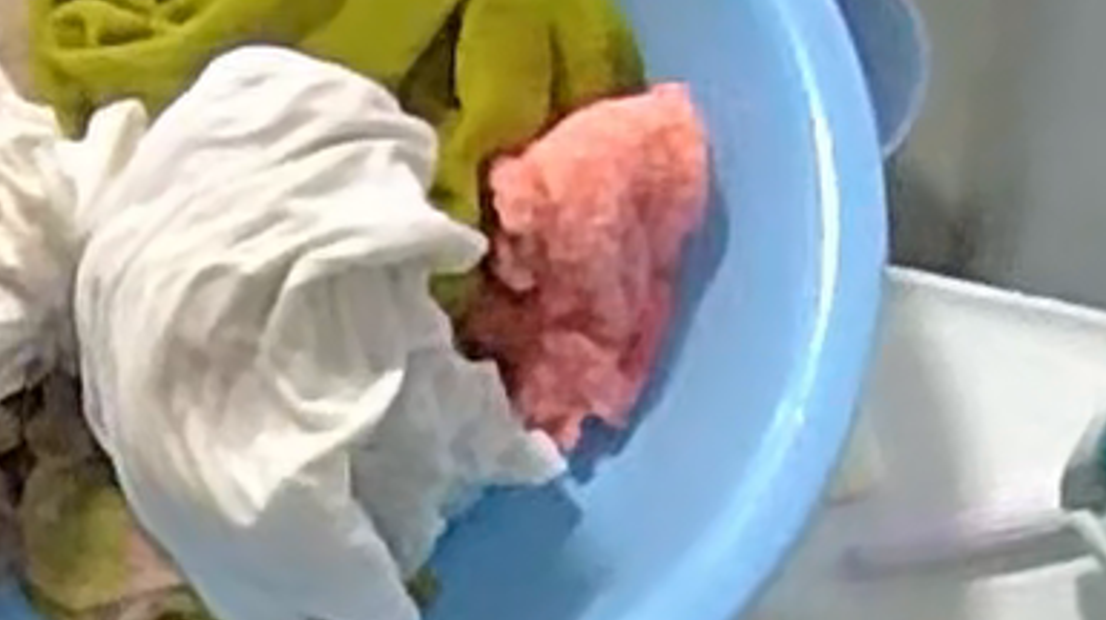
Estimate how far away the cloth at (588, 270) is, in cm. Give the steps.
Opposite edges: (671, 82), (555, 449)
Actual size ≈ 10.9 cm
Apparent size = √((671 − 555)² + (449 − 82)²) = 385 px
Focal length ≈ 2060 px
Distance = focal length × actual size ÷ apparent size = 2060 × 10.9 ÷ 385 = 58.3 cm
